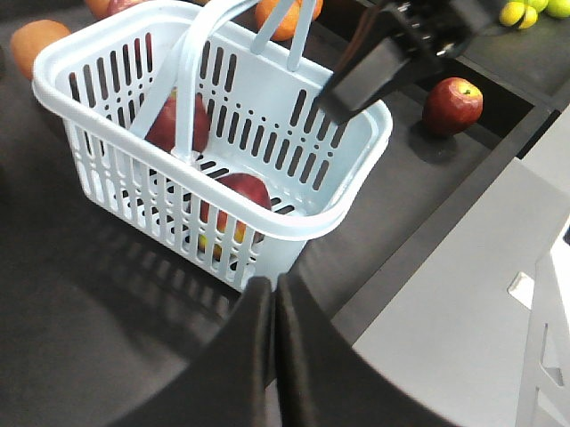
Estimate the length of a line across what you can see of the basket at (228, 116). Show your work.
Physical size ≈ 23.6 cm
Edges: (103, 206), (308, 60)
Apparent size = √((308 − 103)² + (206 − 60)²) = 252 px
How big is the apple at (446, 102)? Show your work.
Physical size ≈ 7.2 cm
Edges: (432, 88), (470, 126)
Apparent size = √((470 − 432)² + (126 − 88)²) = 54 px
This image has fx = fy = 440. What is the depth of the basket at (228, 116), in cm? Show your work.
Distance = focal length × physical size ÷ apparent size = 440 × 23.6 ÷ 252 = 41.2 cm
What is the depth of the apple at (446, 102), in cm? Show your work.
Distance = focal length × physical size ÷ apparent size = 440 × 7.2 ÷ 54 = 58.7 cm
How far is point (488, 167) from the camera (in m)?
0.561
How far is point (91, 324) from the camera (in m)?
0.378
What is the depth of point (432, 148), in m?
0.632
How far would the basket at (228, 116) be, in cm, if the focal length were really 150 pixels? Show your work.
Distance = focal length × physical size ÷ apparent size = 150 × 23.6 ÷ 252 = 14.0 cm
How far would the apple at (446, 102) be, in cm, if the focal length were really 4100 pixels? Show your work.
Distance = focal length × physical size ÷ apparent size = 4100 × 7.2 ÷ 54 = 546.7 cm
